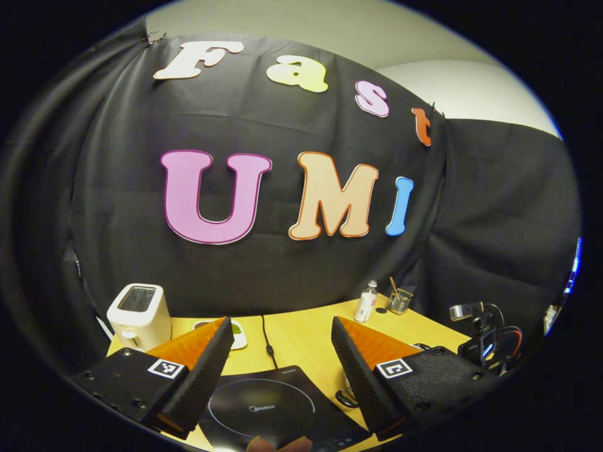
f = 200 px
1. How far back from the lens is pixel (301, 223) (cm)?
Depth: 60.9 cm.
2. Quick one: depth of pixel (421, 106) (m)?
I'd estimate 0.767 m.
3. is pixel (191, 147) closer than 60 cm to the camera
Yes
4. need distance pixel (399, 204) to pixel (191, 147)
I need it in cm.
80.2 cm or so.
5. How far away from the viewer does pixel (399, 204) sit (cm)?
Close to 78.7 cm.
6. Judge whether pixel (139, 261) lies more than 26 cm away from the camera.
Yes
